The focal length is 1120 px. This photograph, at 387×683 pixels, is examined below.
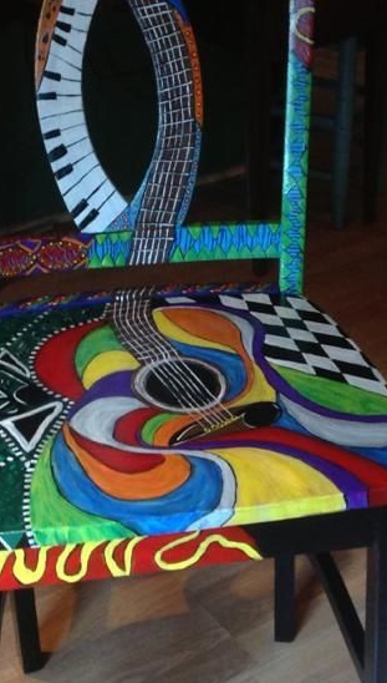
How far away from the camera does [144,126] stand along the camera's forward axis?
229 cm

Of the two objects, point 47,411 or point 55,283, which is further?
point 55,283

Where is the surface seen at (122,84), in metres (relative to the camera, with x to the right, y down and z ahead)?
(-0.14, -0.50, 2.23)

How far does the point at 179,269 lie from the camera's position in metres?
2.20

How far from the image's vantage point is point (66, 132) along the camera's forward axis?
1014 millimetres

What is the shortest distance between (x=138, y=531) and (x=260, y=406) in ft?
0.55

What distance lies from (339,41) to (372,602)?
1431 mm

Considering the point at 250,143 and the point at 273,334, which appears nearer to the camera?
the point at 273,334

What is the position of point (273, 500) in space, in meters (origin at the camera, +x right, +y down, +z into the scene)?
(0.06, 0.11, 0.78)

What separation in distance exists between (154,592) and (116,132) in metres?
1.12

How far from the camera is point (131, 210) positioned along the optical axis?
1043 millimetres

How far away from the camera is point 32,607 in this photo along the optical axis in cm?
126

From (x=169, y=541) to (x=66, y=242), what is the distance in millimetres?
360

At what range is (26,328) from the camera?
1016mm

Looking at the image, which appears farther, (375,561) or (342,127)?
(342,127)

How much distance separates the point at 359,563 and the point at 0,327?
0.67m

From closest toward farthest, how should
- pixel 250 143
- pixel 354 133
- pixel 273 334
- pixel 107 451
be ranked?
1. pixel 107 451
2. pixel 273 334
3. pixel 250 143
4. pixel 354 133

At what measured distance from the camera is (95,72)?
219 centimetres

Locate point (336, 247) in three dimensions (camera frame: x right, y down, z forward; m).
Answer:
(0.28, -0.19, 2.27)

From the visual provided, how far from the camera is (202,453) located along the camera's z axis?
32.4 inches

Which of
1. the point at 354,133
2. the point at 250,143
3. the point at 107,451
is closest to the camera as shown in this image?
the point at 107,451

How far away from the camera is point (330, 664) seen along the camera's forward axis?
130 centimetres

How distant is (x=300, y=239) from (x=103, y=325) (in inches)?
8.1
